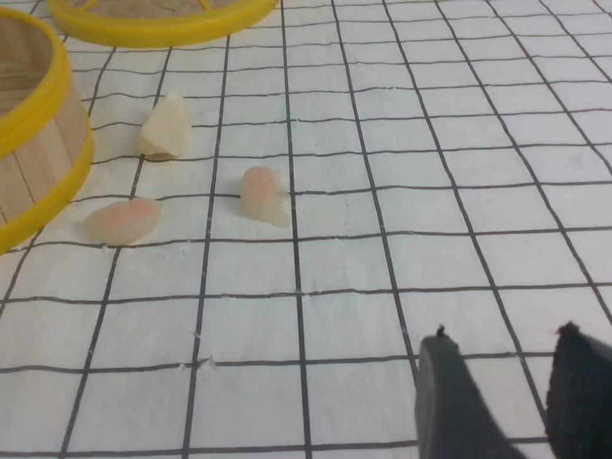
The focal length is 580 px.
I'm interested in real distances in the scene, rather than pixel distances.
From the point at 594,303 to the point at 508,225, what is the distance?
61 millimetres

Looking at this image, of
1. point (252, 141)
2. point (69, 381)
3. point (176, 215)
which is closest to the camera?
point (69, 381)

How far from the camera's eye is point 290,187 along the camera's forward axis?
35.3cm

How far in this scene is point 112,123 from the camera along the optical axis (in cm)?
40.5

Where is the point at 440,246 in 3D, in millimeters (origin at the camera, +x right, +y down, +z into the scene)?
(72, 9, 313)

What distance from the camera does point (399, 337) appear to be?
268 mm

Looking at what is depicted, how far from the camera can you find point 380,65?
1.529ft

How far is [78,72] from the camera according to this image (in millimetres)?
460

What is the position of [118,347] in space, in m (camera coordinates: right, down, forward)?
(-0.087, 0.055, 0.264)

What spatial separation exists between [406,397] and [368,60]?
1.008 feet

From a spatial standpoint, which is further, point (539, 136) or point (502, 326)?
point (539, 136)

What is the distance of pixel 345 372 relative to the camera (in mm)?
254

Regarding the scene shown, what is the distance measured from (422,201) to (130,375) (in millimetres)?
190

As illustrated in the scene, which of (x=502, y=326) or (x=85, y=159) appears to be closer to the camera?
(x=502, y=326)

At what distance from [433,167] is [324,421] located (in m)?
0.189

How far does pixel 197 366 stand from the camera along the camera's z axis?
0.840 ft

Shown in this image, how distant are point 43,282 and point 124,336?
0.060 meters

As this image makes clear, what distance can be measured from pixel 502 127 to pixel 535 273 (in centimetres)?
13.5

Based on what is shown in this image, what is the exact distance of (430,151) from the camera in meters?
0.379

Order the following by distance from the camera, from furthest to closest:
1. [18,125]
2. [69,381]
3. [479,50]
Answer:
[479,50], [18,125], [69,381]

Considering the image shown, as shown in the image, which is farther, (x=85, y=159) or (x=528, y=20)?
(x=528, y=20)

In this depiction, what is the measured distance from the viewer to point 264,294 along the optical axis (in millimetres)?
288

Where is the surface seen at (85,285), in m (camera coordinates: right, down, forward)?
(-0.114, 0.029, 0.293)
